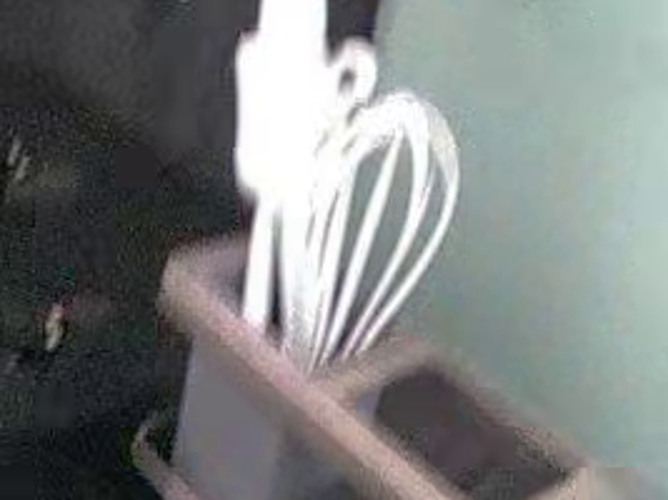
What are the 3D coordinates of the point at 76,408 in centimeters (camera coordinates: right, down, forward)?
(-13.3, 8.2, 50.6)

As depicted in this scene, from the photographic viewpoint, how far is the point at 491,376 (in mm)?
989

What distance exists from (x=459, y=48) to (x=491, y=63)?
0.038 m

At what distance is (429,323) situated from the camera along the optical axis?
1.031 meters

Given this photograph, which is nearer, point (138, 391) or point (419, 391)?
point (419, 391)

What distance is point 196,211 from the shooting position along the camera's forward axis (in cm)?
72.4

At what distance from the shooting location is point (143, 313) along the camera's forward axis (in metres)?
0.594

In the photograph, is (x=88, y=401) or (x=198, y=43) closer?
(x=88, y=401)

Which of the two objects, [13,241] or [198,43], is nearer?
[13,241]

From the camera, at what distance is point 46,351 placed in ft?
1.330

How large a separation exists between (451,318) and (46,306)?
646 millimetres

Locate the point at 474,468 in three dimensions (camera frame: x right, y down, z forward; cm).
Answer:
(4.0, 6.3, 28.5)

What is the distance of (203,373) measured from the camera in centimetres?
34.9

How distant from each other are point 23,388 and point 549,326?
0.552 m

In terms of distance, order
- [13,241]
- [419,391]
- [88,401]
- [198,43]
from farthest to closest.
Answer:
1. [198,43]
2. [13,241]
3. [88,401]
4. [419,391]

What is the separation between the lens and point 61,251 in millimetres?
633

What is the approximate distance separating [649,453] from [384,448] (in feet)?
2.201

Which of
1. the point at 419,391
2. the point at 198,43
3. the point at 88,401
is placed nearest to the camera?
the point at 419,391

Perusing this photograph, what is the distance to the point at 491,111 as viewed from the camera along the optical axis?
91.4 cm

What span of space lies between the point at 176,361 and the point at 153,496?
4.30 inches

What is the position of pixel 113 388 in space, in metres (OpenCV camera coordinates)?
(-0.118, 0.074, 0.527)

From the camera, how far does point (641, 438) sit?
88.8 centimetres

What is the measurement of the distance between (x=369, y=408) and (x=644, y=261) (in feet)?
1.975
